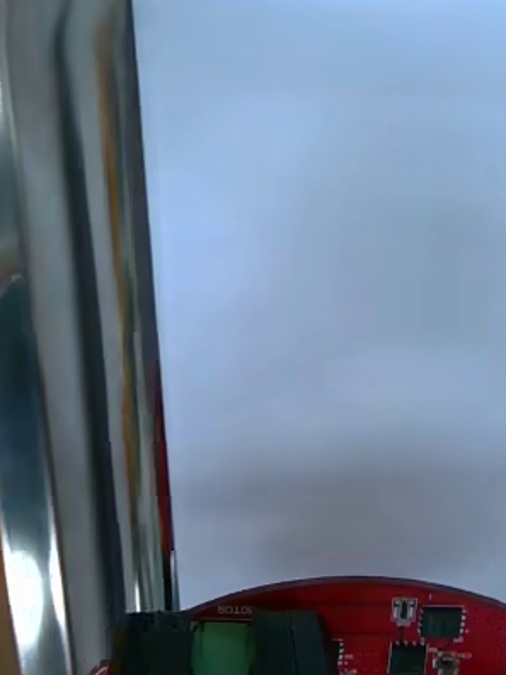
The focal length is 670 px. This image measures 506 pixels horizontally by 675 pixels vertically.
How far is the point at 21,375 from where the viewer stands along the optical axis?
113 mm

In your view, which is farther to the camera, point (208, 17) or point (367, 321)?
point (367, 321)

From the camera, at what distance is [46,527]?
0.123 meters

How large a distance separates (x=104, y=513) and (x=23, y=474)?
3.0 cm

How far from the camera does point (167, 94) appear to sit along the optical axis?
0.126 m

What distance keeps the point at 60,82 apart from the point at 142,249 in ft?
0.119

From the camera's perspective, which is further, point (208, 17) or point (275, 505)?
point (275, 505)

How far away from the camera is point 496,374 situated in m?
0.153

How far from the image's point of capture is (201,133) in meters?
0.129

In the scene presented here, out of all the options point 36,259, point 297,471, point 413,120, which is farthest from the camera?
point 297,471

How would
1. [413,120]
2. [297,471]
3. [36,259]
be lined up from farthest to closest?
[297,471] > [413,120] > [36,259]

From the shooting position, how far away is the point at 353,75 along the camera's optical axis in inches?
5.04

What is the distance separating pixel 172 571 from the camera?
6.36 inches

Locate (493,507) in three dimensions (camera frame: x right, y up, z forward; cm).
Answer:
(5.8, -4.1, 16.5)

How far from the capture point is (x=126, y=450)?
0.482 ft

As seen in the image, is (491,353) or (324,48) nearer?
(324,48)

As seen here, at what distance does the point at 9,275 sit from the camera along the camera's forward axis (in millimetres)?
107

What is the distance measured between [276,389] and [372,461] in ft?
0.096

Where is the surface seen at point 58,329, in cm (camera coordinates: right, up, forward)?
(-3.5, 0.1, 11.8)

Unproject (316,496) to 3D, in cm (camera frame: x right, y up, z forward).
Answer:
(1.5, -3.7, 15.9)

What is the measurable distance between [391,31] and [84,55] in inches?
2.27

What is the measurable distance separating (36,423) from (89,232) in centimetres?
3.6

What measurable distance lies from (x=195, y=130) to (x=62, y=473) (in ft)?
0.230
